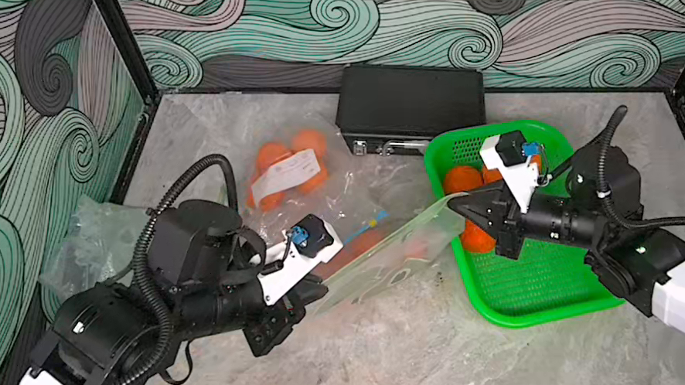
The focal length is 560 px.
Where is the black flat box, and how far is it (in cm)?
(369, 100), 114.6 cm
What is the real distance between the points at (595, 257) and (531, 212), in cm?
8.7
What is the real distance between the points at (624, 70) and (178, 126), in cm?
97.3
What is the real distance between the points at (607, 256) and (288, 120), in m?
0.753
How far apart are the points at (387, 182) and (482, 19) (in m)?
0.386
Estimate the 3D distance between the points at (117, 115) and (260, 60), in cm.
31.2
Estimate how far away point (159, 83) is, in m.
1.264
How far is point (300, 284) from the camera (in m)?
0.552
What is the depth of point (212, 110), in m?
1.205
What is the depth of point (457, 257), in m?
0.871
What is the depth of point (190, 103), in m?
1.216
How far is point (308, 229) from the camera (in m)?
0.538
